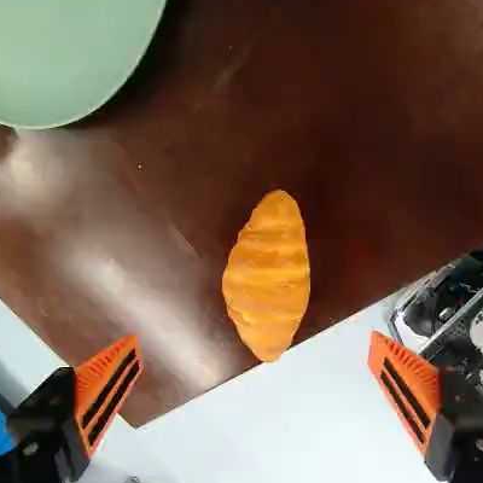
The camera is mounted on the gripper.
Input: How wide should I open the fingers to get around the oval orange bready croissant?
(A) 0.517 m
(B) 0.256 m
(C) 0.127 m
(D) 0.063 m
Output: D
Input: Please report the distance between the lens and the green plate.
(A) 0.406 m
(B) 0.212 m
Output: B
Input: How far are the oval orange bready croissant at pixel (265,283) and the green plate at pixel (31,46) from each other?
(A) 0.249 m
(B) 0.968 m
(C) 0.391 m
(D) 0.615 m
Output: A
